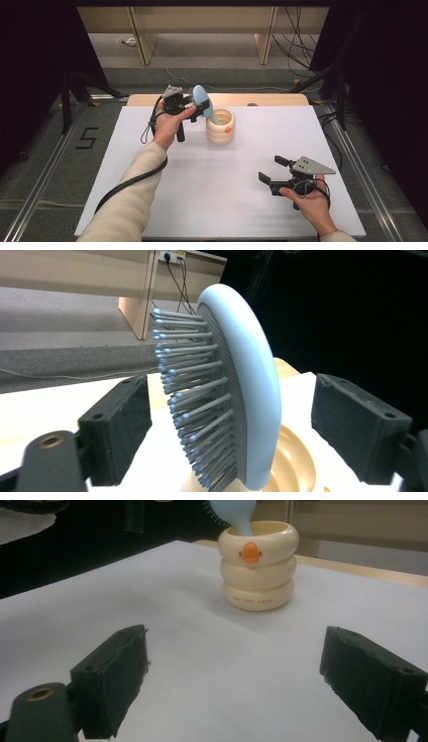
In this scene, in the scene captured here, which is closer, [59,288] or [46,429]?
[46,429]

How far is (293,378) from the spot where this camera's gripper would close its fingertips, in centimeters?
42.2

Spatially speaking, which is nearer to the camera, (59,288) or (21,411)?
(21,411)

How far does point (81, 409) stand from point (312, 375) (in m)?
0.49

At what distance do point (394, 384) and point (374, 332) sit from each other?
0.773 feet

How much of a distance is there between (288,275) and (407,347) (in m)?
0.65

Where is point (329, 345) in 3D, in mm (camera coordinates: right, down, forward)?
(572, -130, 1079)

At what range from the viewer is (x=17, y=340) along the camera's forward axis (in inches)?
50.07

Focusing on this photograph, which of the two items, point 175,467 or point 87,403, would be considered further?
point 87,403

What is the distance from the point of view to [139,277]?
1.40 metres

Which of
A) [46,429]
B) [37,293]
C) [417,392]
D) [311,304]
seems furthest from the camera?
[37,293]

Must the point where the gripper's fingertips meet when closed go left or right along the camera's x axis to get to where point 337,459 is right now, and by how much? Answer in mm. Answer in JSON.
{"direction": "right", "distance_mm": 180}

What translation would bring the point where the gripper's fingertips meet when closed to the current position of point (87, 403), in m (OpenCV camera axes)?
(-0.185, 0.037, 0.189)

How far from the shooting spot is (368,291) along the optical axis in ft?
3.05

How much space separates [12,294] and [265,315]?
6.236 feet

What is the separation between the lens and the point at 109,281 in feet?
4.37

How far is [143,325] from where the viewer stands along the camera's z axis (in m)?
1.63

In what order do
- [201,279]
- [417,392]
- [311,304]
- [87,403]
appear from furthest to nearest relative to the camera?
[201,279] → [311,304] → [417,392] → [87,403]

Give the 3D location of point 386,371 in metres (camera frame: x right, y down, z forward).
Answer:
(0.730, 0.000, 0.921)

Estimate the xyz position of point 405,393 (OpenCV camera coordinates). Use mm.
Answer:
(777, 91, 882)

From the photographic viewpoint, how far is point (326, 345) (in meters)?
1.09

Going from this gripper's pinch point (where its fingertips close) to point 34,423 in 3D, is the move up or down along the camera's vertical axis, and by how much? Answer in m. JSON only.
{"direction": "down", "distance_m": 0.054}

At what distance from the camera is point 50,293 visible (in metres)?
1.85

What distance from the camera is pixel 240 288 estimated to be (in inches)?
53.08

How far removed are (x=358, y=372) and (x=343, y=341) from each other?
15.8 centimetres

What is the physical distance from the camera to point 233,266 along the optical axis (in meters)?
1.25

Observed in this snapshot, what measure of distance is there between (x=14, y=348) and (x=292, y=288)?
156.4cm
